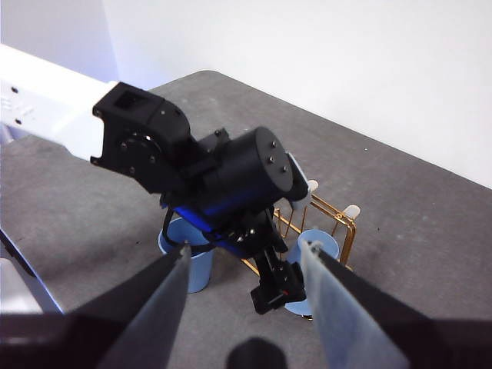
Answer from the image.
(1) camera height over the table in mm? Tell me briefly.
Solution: The lens's height over the table is 512 mm.
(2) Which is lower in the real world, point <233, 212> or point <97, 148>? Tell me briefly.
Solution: Of point <233, 212> and point <97, 148>, point <233, 212> is lower.
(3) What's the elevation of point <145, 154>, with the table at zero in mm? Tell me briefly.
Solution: Relative to the table, the height of point <145, 154> is 341 mm.
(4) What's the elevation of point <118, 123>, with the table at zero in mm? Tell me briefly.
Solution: Measured up from the table, point <118, 123> is at 364 mm.
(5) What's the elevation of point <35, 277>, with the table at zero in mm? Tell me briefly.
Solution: Measured up from the table, point <35, 277> is at 0 mm.
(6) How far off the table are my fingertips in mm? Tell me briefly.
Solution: The tool tip's height over the table is 402 mm.
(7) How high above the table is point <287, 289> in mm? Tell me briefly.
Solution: Measured up from the table, point <287, 289> is at 212 mm.
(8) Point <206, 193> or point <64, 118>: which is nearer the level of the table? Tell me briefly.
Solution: The one that's lower is point <206, 193>.
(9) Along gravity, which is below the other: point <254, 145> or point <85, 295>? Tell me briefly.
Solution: The one that's lower is point <85, 295>.
